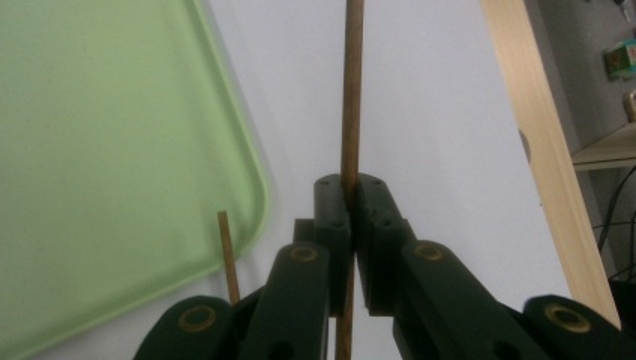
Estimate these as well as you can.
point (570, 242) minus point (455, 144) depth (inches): 3
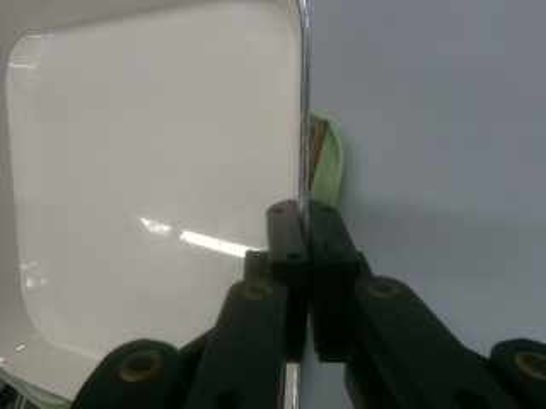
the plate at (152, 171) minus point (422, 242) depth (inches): -2
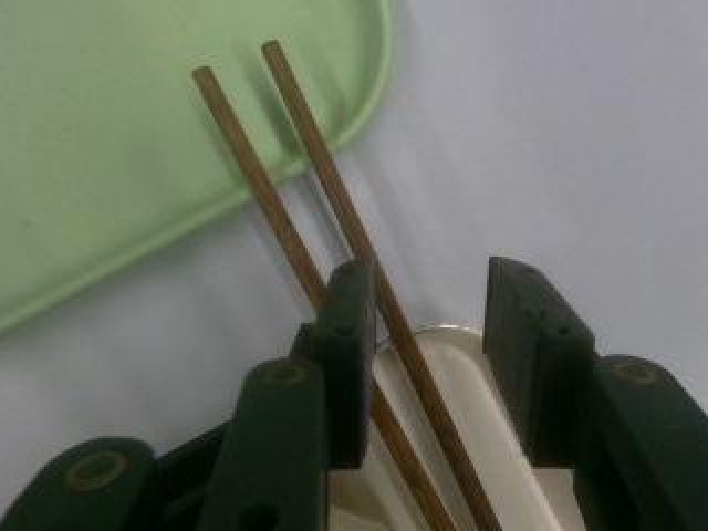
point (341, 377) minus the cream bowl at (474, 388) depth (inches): -3
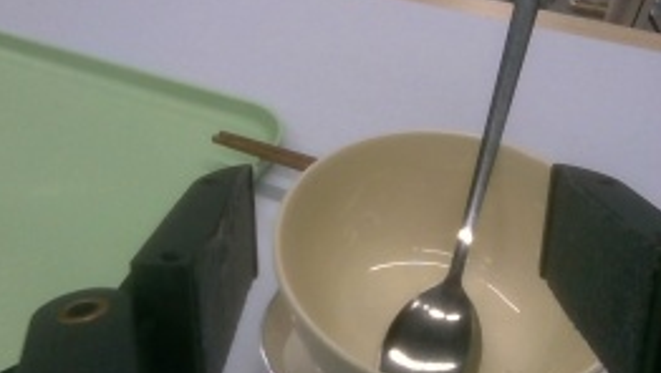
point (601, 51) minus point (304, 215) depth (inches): 7
